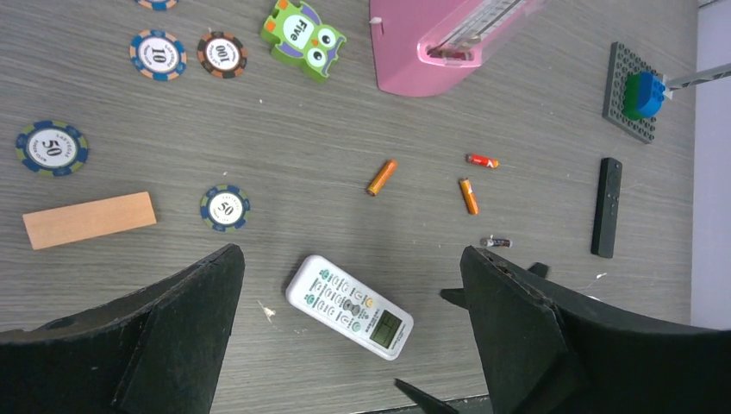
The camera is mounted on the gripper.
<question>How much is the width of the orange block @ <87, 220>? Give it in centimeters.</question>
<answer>2.5 centimeters</answer>
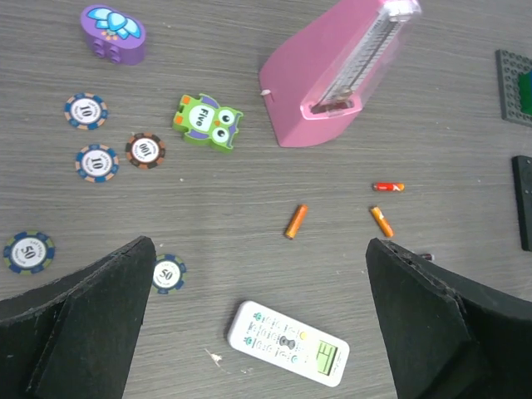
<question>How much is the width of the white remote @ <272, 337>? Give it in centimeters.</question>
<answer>4.7 centimeters</answer>
